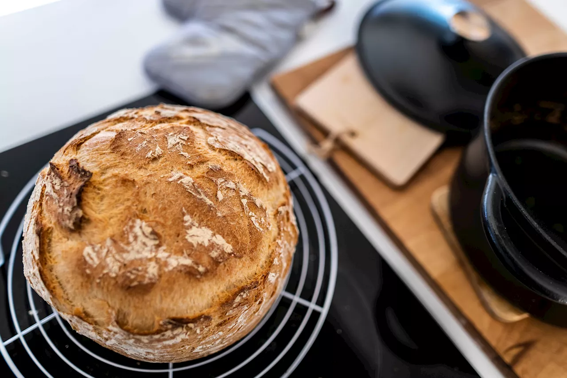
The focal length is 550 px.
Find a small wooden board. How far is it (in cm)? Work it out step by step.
Position in the image: (368, 122)
Endpoints: (315, 80), (421, 165)
Apparent size = sqrt((421 - 315)^2 + (165 - 80)^2) = 136 px
Physical size: about 15.6 cm
Distance = focal length * physical size / apparent size = 550 * 15.6 / 136 = 63.1 cm
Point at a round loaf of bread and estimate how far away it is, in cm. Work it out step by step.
Position in the image: (161, 231)
Endpoints: (23, 250), (293, 216)
Apparent size = sqrt((293 - 23)^2 + (250 - 216)^2) = 272 px
Physical size: about 21.1 cm
Distance = focal length * physical size / apparent size = 550 * 21.1 / 272 = 42.7 cm
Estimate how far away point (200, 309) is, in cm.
41.9
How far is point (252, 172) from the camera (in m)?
0.464
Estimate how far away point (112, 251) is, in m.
0.407
